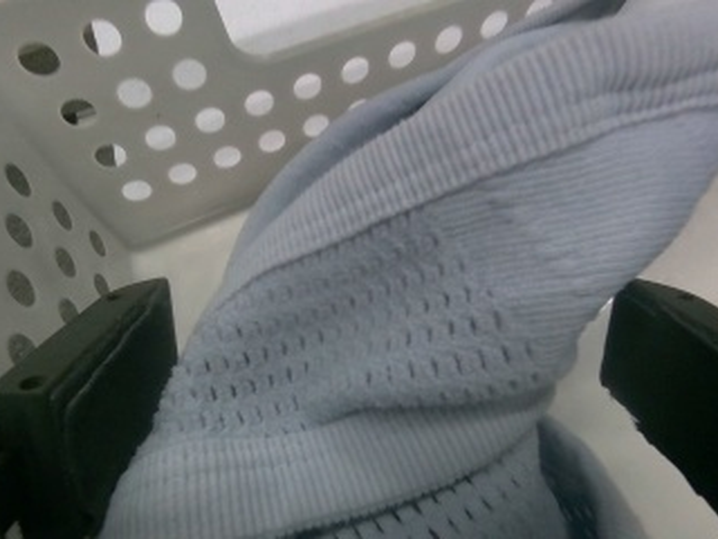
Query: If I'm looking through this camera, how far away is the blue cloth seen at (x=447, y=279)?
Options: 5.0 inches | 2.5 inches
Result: 2.5 inches
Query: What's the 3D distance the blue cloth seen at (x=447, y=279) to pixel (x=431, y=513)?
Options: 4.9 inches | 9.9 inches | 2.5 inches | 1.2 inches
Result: 1.2 inches
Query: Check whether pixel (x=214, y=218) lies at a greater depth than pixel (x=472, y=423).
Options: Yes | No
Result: Yes
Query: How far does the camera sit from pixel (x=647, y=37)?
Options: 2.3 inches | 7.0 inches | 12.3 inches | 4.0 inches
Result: 2.3 inches
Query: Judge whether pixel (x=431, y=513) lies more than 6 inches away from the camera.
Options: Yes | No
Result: No
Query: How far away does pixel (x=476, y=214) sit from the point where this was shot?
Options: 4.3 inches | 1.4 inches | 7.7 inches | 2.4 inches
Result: 2.4 inches
